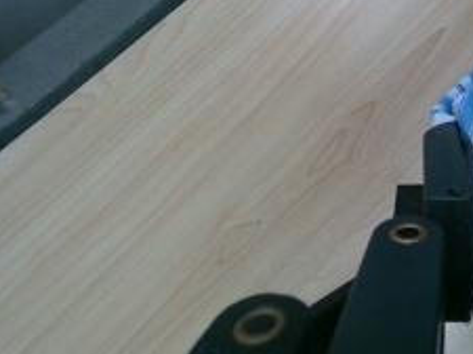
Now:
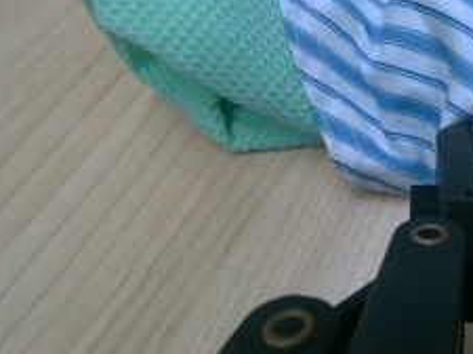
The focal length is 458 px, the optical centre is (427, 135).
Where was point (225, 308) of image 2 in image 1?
out of view
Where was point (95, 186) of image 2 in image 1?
out of view
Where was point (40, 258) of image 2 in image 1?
out of view
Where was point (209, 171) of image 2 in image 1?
out of view
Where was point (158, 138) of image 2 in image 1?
out of view
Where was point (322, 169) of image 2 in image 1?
out of view
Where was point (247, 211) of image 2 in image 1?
out of view
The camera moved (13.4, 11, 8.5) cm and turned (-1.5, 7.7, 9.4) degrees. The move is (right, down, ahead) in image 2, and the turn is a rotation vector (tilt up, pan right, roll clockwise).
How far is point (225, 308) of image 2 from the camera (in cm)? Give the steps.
Same point in image 1: out of view, so can't triangulate
Depth by eye ≈ 11.1 cm
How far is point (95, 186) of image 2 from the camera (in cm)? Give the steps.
Same point in image 1: out of view, so can't triangulate
Depth by eye ≈ 12.6 cm
